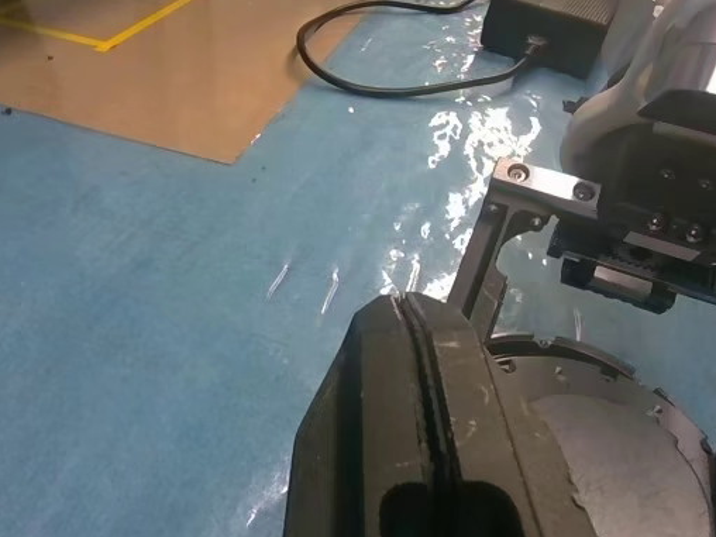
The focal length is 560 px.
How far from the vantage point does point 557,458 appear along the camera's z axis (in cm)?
6.5

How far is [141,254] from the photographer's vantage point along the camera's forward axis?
10.09 inches

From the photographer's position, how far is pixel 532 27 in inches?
18.99

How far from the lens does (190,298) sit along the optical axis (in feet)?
0.787

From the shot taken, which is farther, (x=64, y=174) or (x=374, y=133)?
(x=374, y=133)

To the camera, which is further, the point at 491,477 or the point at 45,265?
the point at 45,265

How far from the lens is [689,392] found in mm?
230

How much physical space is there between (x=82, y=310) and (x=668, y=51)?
22.1cm

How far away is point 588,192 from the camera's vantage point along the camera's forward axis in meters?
0.163

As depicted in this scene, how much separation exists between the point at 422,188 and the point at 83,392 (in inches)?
8.34

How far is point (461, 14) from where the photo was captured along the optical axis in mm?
575

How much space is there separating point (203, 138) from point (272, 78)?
0.102 meters

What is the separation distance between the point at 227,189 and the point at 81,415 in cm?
14.9

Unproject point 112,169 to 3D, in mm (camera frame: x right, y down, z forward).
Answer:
(-138, -55, 305)

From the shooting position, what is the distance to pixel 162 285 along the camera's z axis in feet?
0.799

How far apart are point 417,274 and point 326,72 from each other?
0.212 metres

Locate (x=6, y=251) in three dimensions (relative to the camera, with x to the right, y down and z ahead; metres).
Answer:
(-0.162, -0.008, 0.247)

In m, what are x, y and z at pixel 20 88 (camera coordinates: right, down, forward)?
(-0.226, -0.121, 0.359)

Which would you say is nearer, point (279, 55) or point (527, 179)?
point (527, 179)

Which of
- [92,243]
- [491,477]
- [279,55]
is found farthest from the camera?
[279,55]

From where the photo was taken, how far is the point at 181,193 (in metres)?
0.295

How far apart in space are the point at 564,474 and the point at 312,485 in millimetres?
28

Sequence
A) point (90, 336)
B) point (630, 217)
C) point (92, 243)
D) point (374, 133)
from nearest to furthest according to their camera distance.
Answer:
point (630, 217), point (90, 336), point (92, 243), point (374, 133)
